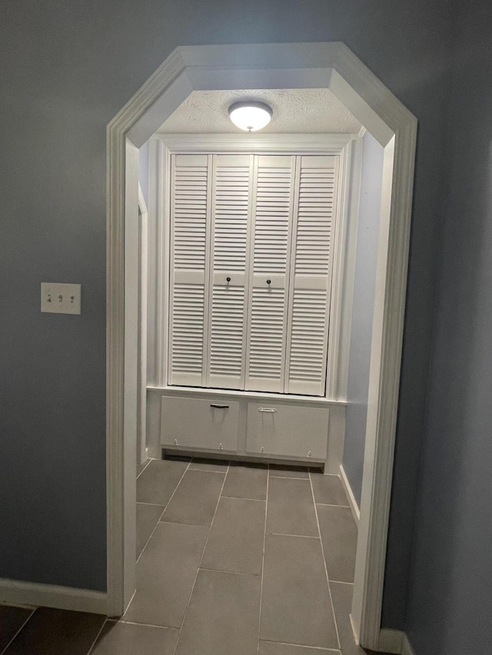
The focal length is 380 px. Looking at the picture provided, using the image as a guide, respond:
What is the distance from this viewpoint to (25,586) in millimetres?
1592

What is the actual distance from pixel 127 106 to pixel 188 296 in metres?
1.70

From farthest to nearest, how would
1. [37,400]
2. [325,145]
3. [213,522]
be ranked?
1. [325,145]
2. [213,522]
3. [37,400]

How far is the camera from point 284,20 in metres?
1.26

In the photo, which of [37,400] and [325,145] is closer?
[37,400]

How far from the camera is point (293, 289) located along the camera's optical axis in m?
2.85

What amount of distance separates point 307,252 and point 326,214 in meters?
0.30

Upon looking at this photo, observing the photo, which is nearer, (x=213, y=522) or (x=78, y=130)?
(x=78, y=130)

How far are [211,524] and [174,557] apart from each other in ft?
1.06

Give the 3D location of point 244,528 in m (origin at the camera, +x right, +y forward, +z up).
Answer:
(-0.01, 2.17, -1.15)

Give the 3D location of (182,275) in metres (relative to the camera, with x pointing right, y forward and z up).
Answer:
(-0.49, 2.93, 0.40)

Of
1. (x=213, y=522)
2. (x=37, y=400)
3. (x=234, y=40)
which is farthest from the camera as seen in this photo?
(x=213, y=522)

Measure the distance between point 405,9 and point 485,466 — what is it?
1412 mm

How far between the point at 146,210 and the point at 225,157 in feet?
2.32

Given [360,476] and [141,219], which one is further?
[141,219]

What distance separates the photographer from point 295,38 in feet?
4.15

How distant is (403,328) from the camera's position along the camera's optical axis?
1.33 m

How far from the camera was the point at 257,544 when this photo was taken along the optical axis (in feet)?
6.71

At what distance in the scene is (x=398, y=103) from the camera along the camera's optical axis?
1249 mm

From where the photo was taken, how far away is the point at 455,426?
112 centimetres

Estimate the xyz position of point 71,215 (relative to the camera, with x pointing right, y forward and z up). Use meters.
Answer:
(-0.66, 1.43, 0.42)

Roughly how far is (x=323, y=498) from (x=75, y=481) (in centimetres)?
164

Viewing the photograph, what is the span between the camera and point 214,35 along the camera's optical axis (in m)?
1.29
